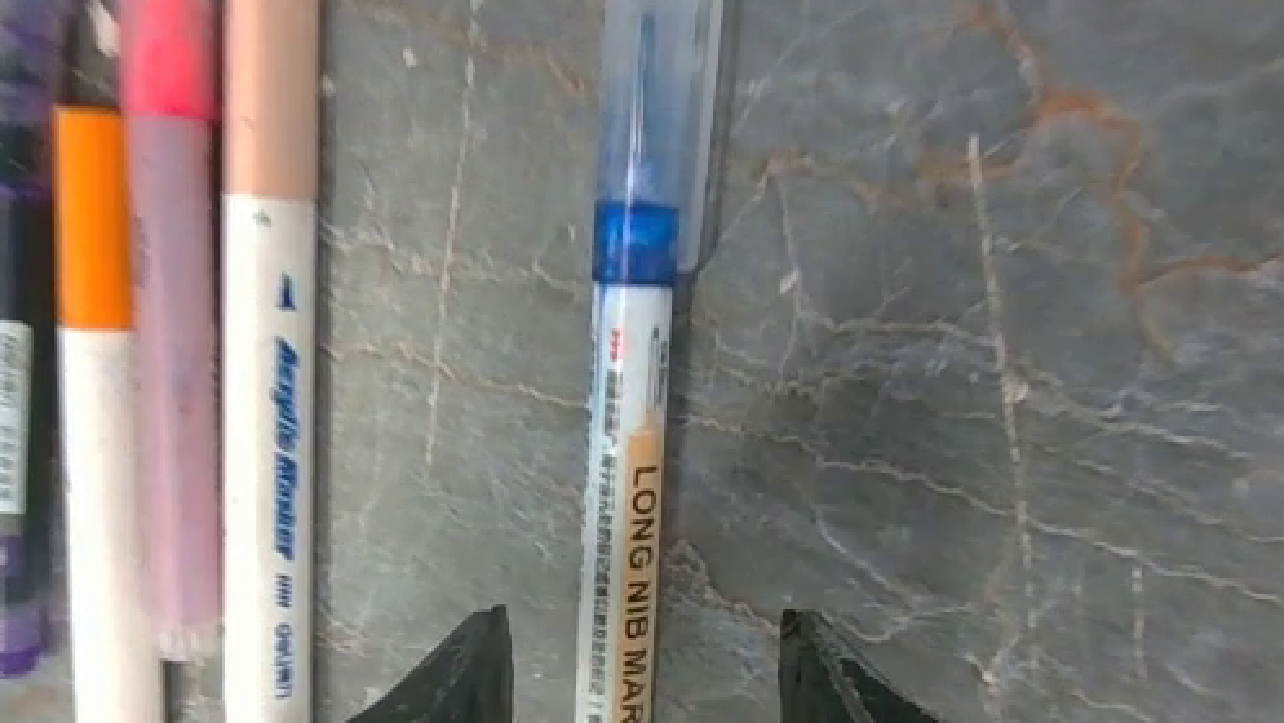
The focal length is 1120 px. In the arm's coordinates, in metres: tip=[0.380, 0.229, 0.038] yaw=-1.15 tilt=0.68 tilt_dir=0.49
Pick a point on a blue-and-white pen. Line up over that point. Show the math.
Blue-and-white pen: at (660, 1)
Where the gripper would land: (653, 602)
Offset right in the picture ≈ 0.001 m
Offset up in the picture ≈ 0.084 m
Picture right, in the arm's axes = (cos(yaw), sin(yaw)) = (cos(-1.15), sin(-1.15)) = (0.408, -0.913)
Picture up, in the arm's axes = (-sin(yaw), cos(yaw)) = (0.913, 0.408)
Move = offset right * picture right + offset up * picture up = 0.001 * (0.408, -0.913) + 0.084 * (0.913, 0.408) = (0.077, 0.033) m
Target = tip + move = (0.380, 0.229) + (0.077, 0.033) = (0.457, 0.262) m
Length of the move = sqrt(0.077^2 + 0.033^2) = 0.084 m
Already lined up (within 0.02 m)? 0.084 >= 0.02, so no
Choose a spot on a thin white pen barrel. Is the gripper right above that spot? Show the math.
Thin white pen barrel: at (621, 553)
Where the gripper would land: (653, 602)
Offset right in the picture ≈ -0.004 m
Offset up in the picture ≈ 0.007 m
Picture right, in the arm's axes = (cos(yaw), sin(yaw)) = (cos(-1.15), sin(-1.15)) = (0.408, -0.913)
Picture up, in the arm's axes = (-sin(yaw), cos(yaw)) = (0.913, 0.408)
Move = offset right * picture right + offset up * picture up = -0.004 * (0.408, -0.913) + 0.007 * (0.913, 0.408) = (0.005, 0.007) m
Target = tip + move = (0.380, 0.229) + (0.005, 0.007) = (0.385, 0.236) m
Length of the move = sqrt(0.005^2 + 0.007^2) = 0.009 m
Lined up (within 0.02 m)? 0.009 < 0.02, so yes
